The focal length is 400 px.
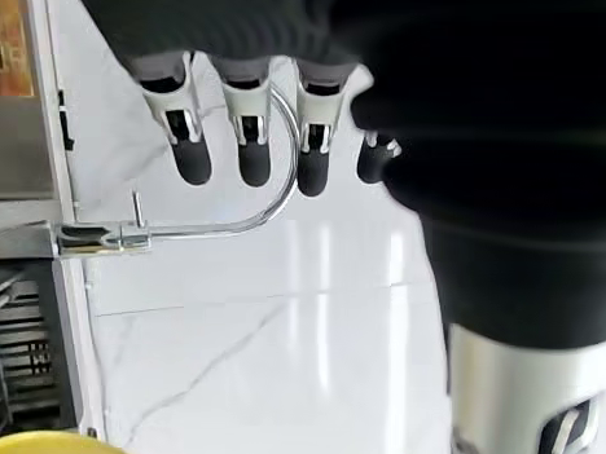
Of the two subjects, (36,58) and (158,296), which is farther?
(158,296)

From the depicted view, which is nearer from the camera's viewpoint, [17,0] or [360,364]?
[17,0]

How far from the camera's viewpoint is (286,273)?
2.345 ft

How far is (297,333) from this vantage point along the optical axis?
2.404 feet

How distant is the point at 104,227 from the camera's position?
49.0 cm

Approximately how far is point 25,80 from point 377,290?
24.24 inches

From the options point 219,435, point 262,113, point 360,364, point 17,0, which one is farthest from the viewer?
point 360,364

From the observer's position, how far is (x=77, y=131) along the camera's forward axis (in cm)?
59.8

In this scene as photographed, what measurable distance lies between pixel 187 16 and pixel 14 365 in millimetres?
509

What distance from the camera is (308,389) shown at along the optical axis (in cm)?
75.2

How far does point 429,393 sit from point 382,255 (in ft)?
1.115

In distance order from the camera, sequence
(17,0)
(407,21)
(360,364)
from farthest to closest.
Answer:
1. (360,364)
2. (17,0)
3. (407,21)

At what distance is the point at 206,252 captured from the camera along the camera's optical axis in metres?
0.668

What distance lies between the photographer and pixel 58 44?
585 millimetres

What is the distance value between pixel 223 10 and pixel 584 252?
65 millimetres

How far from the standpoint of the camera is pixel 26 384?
446 millimetres

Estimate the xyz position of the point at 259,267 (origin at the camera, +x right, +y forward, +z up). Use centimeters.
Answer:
(-7.5, 69.9, -7.1)

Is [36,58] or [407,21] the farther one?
[36,58]

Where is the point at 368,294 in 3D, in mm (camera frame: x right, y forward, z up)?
(128, 769, -132)

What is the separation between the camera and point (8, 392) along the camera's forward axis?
43.9 centimetres

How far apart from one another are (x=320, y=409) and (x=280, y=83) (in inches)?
23.74

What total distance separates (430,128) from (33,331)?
51.9 cm

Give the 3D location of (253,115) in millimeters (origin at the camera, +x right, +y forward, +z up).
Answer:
(-18, 154, 41)
